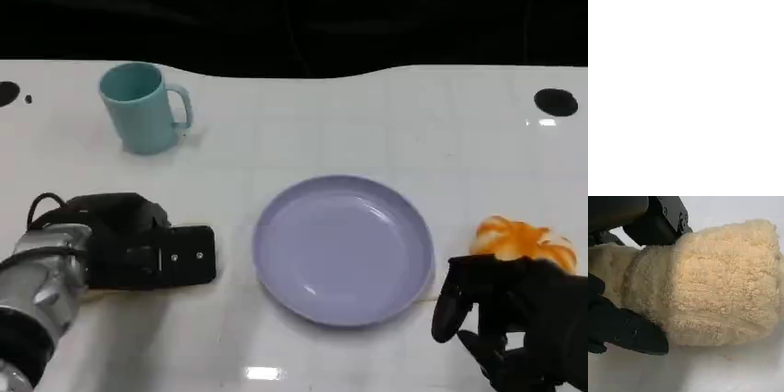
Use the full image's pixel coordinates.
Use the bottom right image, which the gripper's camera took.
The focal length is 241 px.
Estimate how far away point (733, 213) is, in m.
0.210
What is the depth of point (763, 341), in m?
0.137
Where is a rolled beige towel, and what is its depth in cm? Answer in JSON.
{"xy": [722, 285], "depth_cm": 11.4}
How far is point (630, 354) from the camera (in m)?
0.158
